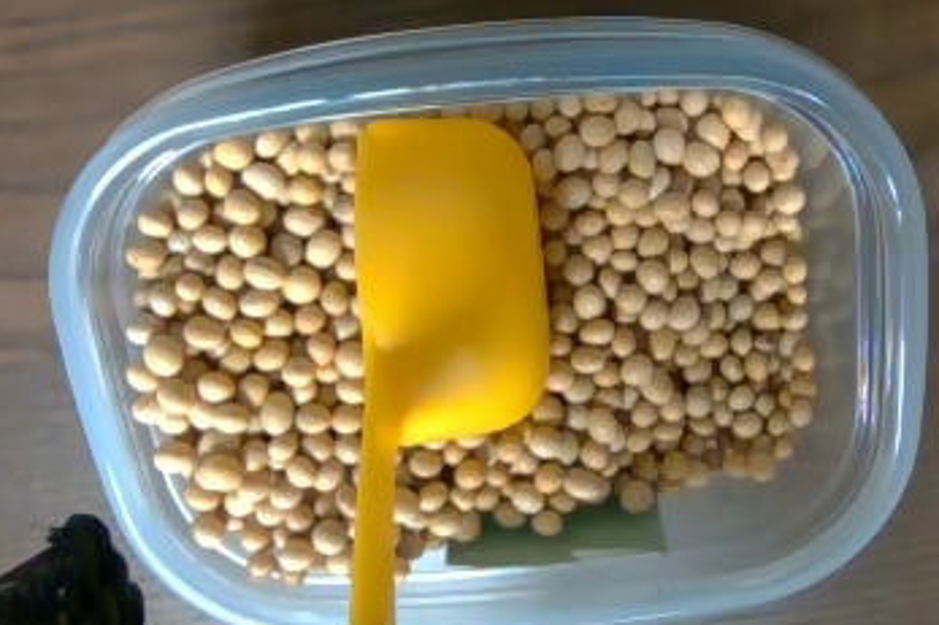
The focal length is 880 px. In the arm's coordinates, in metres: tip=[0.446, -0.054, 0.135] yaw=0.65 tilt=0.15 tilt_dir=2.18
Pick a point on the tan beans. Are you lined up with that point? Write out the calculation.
Tan beans: at (685, 293)
Going straight down, the gripper lands at: (540, 344)
Error right in the picture ≈ 0.031 m
Error up in the picture ≈ 0.001 m
Picture right, in the arm's axes = (cos(yaw), sin(yaw)) = (cos(0.65), sin(0.65)) = (0.796, 0.605)
Picture up, in the arm's axes = (-sin(yaw), cos(yaw)) = (-0.605, 0.796)
Move = error right × picture right + error up × picture up = 0.031 × (0.796, 0.605) + 0.001 × (-0.605, 0.796) = (0.024, 0.020) m
New position = tip + move = (0.446, -0.054) + (0.024, 0.020) = (0.470, -0.034) m
Length of the move = √(0.024² + 0.020²) = 0.031 m
Lined up (within 0.02 m)? 0.031 ≥ 0.02, so no
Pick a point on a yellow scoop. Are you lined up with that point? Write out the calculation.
Yellow scoop: at (447, 280)
Going straight down, the gripper lands at: (540, 344)
Error right in the picture ≈ -0.016 m
Error up in the picture ≈ 0.014 m
Picture right, in the arm's axes = (cos(yaw), sin(yaw)) = (cos(0.65), sin(0.65)) = (0.796, 0.605)
Picture up, in the arm's axes = (-sin(yaw), cos(yaw)) = (-0.605, 0.796)
Move = error right × picture right + error up × picture up = -0.016 × (0.796, 0.605) + 0.014 × (-0.605, 0.796) = (-0.021, 0.001) m
New position = tip + move = (0.446, -0.054) + (-0.021, 0.001) = (0.425, -0.053) m
Length of the move = √((-0.021)² + 0.001²) = 0.021 m
Lined up (within 0.02 m)? 0.021 ≥ 0.02, so no
